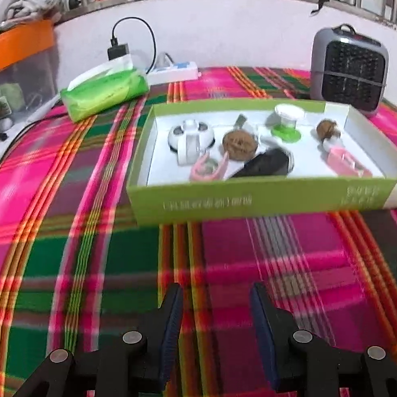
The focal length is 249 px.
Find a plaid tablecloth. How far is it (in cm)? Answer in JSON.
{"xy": [55, 275], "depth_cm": 14.8}
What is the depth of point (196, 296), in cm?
14.1
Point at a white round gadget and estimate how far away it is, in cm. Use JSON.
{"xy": [190, 140], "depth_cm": 20.2}
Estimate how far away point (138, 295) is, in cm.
14.1
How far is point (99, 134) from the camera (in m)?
0.278
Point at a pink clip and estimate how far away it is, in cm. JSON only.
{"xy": [210, 168], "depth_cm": 20.4}
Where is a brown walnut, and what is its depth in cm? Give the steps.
Pixel: (239, 146)
Opposite edges: (222, 141), (256, 150)
Span in pixels = sqrt((256 - 222)^2 + (150 - 141)^2) = 35 px
True span: about 3.1 cm
Depth = focal length * true span / span in pixels = 249 * 3.1 / 35 = 22.1 cm
